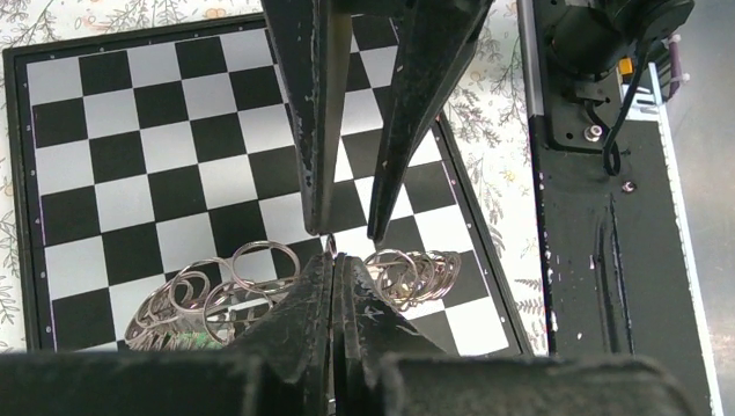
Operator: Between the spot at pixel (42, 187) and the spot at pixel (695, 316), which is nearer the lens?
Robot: the spot at pixel (42, 187)
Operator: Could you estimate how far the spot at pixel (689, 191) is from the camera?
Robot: 43.6 centimetres
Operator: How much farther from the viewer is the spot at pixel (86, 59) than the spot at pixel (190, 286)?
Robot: 4.8 centimetres
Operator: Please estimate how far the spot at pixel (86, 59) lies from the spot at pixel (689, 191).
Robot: 50.4 centimetres
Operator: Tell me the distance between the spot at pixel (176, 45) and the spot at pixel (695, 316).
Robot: 45.7 centimetres
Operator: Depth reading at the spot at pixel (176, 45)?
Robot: 37.9 centimetres
